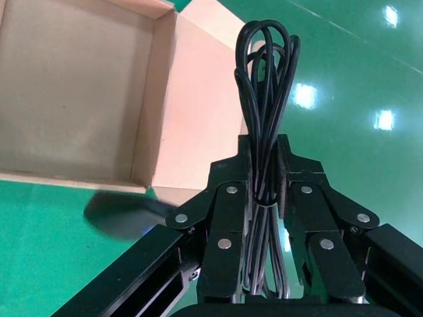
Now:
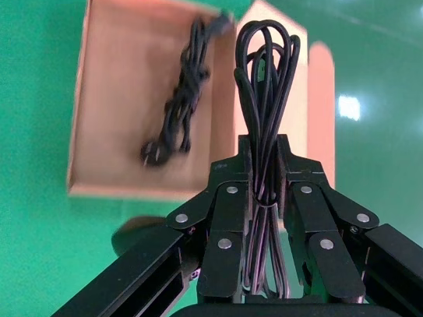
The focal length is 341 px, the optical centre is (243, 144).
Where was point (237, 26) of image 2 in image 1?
[178, 13]
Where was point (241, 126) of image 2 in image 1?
[169, 119]
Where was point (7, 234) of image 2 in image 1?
out of view
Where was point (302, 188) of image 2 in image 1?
on the gripper
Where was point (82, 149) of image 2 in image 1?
out of view
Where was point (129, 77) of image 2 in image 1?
[52, 54]
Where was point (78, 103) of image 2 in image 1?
out of view
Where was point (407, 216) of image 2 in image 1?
hidden
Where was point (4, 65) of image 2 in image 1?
out of view
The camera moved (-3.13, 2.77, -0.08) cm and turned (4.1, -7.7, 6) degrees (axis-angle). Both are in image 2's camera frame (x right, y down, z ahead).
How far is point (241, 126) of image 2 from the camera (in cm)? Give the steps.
Same point in image 1: (169, 119)
Lens distortion: small
Corrected for the turn = (169, 119) rotated by (-4.1, 7.7, -6) degrees = (215, 149)
Parallax in x = 215 - 241 = -26 px
Pixels from centre = 215 - 243 = -28 px
Depth = (focal length * move right - pixels from centre * move ahead) / parallax = (341 * (-3.13) - (-28) * (-0.08)) / (-26) = (-1067.33 - 2.24) / (-26) = -1069.57 / (-26) = 41.1 cm
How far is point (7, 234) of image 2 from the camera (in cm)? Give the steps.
Same point in image 1: out of view, so can't triangulate
Depth by eye ≈ 33.2 cm
